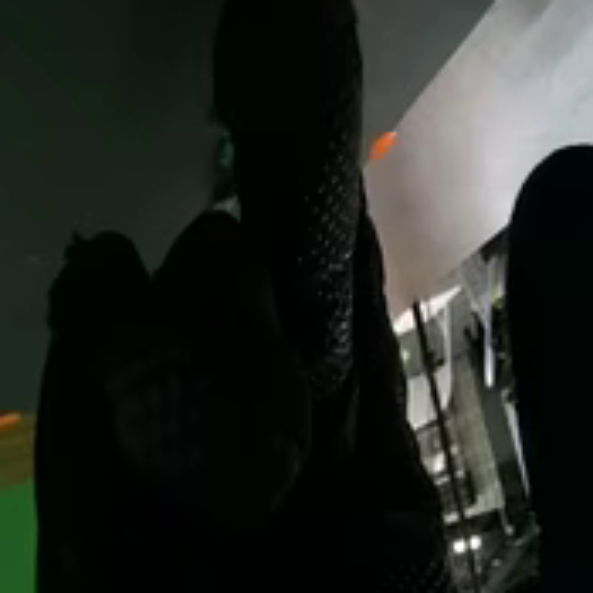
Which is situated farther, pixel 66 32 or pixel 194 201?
pixel 194 201

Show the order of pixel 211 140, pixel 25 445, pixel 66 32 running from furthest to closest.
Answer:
pixel 25 445 > pixel 211 140 > pixel 66 32

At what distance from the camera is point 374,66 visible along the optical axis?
15.2 centimetres

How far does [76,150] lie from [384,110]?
0.126 m

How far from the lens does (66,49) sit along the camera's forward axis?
0.326ft

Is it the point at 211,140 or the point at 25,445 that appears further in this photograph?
the point at 25,445

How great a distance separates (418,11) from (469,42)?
0.039 m

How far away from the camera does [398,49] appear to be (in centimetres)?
15.1

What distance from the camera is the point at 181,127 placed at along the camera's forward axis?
0.133 m

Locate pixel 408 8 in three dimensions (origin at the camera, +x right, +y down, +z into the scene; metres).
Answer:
(0.040, -0.058, 0.140)

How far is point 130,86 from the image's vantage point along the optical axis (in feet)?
0.376

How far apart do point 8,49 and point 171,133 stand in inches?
1.96

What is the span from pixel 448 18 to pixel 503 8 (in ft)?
0.095

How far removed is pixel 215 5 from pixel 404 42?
79mm

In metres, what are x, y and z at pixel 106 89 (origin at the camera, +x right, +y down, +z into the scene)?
(-0.058, -0.035, 0.112)

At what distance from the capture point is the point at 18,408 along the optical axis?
0.757 feet

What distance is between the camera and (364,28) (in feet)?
0.449

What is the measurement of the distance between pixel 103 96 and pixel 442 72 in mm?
142

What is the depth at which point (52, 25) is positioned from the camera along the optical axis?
94 millimetres

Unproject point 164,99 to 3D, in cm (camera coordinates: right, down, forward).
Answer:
(-4.3, -3.6, 12.2)

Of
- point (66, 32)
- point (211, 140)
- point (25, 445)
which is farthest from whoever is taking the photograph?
point (25, 445)

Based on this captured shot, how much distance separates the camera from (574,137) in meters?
0.281
